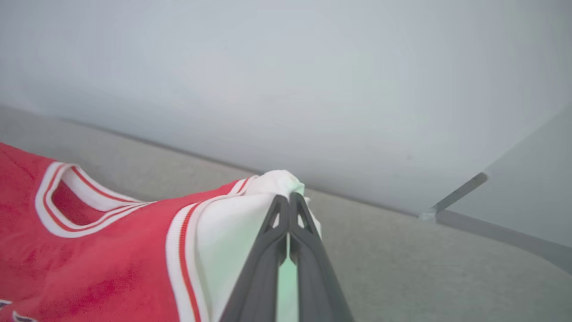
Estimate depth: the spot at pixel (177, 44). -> 25.5 cm.
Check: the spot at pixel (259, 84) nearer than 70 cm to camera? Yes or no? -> Yes.
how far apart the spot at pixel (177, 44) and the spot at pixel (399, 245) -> 34.8 cm.
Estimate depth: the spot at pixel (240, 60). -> 25.5 cm.
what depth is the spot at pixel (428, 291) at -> 22.8 cm.
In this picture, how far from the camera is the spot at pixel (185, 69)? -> 28.0 cm.
